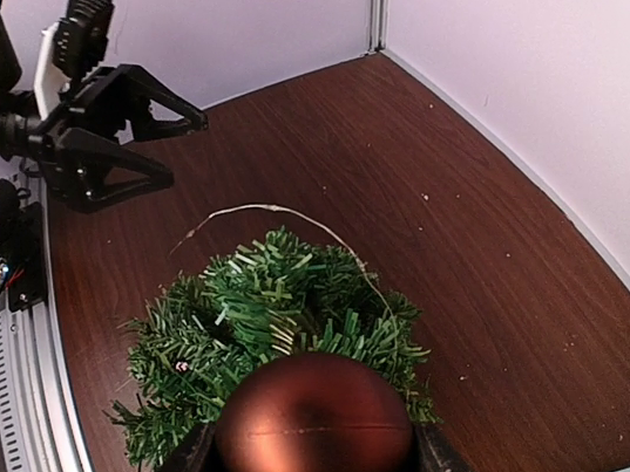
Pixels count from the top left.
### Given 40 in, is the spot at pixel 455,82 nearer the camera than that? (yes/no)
Yes.

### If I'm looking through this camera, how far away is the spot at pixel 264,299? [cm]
16.9 cm.

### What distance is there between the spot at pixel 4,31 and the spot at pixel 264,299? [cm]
27.0 cm.

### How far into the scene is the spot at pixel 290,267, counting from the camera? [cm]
19.0 cm.

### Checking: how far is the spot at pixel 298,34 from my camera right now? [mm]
714 mm.

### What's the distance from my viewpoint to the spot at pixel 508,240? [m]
0.492 m.

